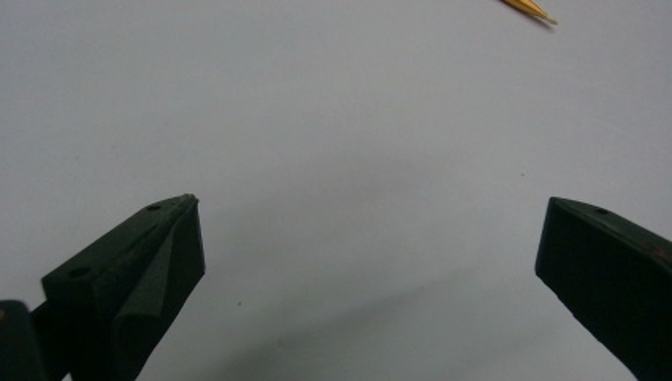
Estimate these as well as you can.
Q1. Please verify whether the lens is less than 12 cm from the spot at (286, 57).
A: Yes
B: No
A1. B

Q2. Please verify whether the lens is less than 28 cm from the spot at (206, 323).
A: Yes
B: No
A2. A

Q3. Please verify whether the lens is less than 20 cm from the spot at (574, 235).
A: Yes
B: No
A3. A

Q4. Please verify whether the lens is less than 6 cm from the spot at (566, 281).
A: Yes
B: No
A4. B

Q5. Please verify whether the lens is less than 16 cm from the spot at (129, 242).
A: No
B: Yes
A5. B

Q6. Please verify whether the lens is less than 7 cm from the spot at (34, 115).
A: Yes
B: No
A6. B

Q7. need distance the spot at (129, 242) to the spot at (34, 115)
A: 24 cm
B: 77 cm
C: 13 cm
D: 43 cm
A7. C

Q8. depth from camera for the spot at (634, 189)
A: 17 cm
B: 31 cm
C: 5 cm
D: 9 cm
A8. A

